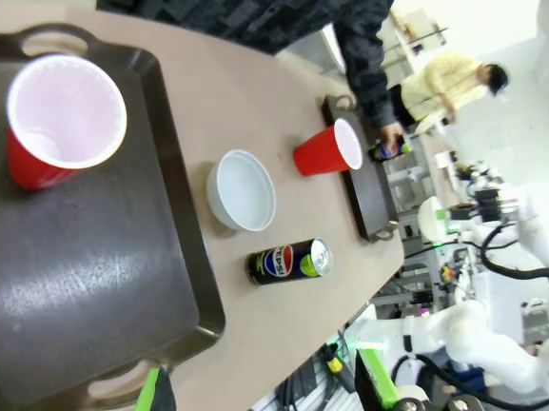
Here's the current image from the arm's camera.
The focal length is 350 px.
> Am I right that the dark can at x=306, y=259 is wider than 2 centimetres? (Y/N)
Y
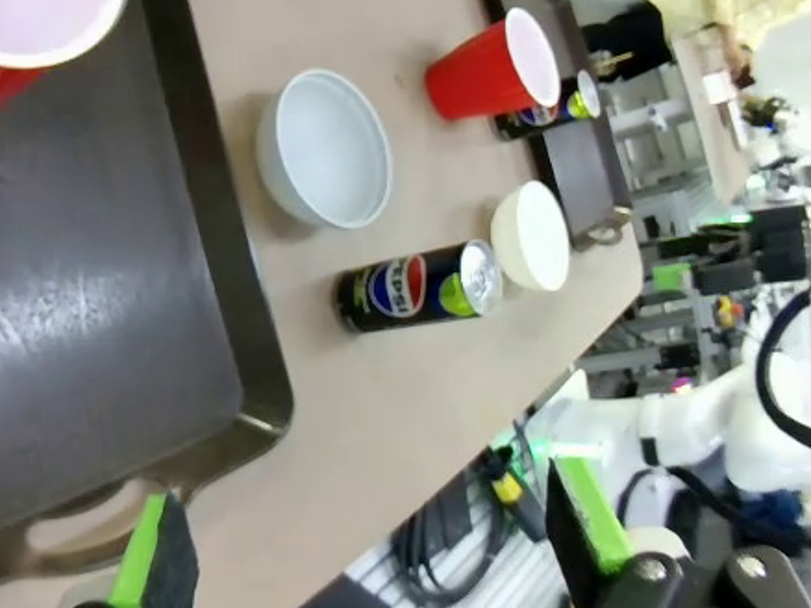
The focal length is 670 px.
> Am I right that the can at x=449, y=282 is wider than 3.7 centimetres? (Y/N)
Y
